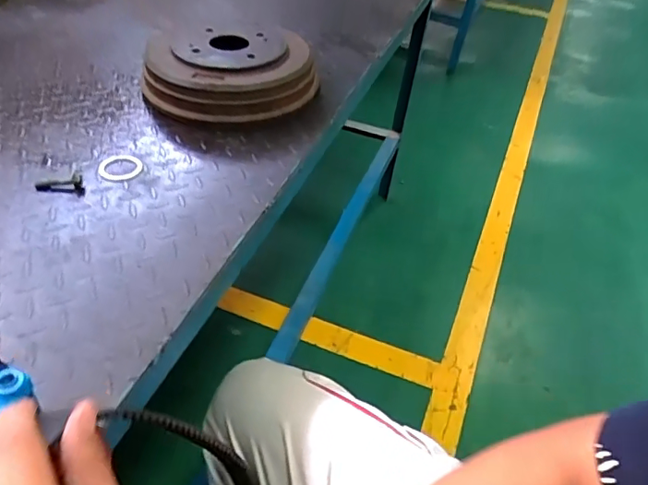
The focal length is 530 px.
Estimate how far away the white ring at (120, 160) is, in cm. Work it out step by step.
Edge pixels: (97, 171), (144, 165)
Actual span: about 6.0 cm
Apparent span = sqrt((144 - 97)^2 + (171 - 165)^2) = 47 px
Depth = focal length * actual span / apparent span = 530 * 6.0 / 47 = 67.7 cm
